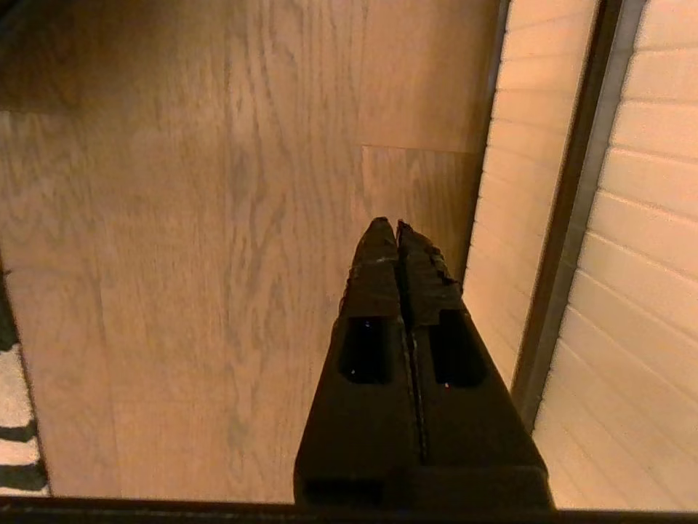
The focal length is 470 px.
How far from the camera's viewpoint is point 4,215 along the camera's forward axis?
0.45 meters

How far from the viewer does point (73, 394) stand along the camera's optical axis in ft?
1.73

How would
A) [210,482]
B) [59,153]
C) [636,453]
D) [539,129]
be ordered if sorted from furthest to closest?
[210,482] → [59,153] → [539,129] → [636,453]

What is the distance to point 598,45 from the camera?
21.8 cm

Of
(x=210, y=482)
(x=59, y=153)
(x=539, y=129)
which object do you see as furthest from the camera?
(x=210, y=482)

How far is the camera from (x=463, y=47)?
461 millimetres

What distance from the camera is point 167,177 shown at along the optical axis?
1.520 ft

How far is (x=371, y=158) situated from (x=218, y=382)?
31.7 centimetres

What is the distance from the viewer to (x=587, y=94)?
225 millimetres

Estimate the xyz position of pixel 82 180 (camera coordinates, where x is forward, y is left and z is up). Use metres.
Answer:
(0.451, 0.261, 0.080)

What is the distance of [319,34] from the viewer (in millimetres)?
436

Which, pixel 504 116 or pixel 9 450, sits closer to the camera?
pixel 504 116

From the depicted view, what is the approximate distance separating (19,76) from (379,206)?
0.36 metres

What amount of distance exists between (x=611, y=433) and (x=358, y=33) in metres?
0.39

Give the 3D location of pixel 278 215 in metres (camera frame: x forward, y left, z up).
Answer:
(0.494, 0.076, 0.051)

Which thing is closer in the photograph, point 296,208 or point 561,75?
point 561,75

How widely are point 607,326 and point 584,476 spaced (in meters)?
0.08

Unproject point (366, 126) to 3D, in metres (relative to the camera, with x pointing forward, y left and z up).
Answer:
(0.475, -0.017, 0.140)

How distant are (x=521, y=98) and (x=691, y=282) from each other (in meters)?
0.19

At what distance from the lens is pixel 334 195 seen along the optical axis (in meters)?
0.50

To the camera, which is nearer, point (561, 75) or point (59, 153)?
point (561, 75)

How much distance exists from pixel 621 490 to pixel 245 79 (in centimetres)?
42.6

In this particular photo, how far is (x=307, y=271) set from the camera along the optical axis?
1.711 feet
